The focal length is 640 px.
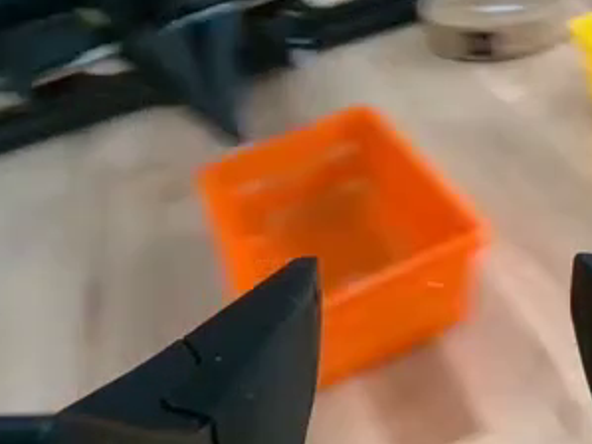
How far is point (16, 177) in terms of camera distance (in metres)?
0.591

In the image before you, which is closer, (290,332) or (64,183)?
(290,332)

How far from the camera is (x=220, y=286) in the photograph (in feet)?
1.319

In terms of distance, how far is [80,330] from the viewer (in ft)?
1.338

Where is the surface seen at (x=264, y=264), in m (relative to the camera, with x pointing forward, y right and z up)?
(0.405, -0.018, -0.025)

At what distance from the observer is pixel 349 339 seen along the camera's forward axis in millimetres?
301

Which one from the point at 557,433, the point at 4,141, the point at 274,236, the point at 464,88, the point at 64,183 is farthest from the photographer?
the point at 4,141

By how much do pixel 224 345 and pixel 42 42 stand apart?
0.983 m

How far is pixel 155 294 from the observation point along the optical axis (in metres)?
0.415

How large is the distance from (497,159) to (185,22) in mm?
217

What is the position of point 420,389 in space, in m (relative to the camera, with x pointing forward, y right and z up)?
(0.304, 0.059, -0.078)

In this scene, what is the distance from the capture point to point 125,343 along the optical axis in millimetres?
387

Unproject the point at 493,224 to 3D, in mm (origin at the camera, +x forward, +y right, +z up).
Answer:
(374, 118, -2)

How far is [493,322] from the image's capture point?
0.320 metres

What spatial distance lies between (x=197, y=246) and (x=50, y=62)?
0.965 feet

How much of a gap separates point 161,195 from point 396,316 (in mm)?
259

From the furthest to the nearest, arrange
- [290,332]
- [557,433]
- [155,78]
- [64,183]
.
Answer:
[64,183]
[155,78]
[557,433]
[290,332]

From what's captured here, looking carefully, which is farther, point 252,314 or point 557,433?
point 557,433

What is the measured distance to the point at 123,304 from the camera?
0.415 meters

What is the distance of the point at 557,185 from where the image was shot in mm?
384

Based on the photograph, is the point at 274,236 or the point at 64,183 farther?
the point at 64,183

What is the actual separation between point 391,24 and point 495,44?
0.484ft

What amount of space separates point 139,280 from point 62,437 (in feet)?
1.311
